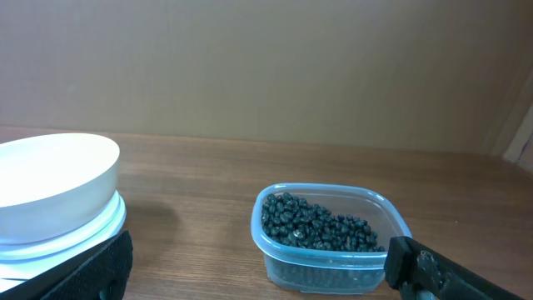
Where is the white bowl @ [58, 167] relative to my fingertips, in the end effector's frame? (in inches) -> 11.2 to the left, then 4.1 down, then 9.9 forward
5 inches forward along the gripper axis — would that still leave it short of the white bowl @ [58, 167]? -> Yes
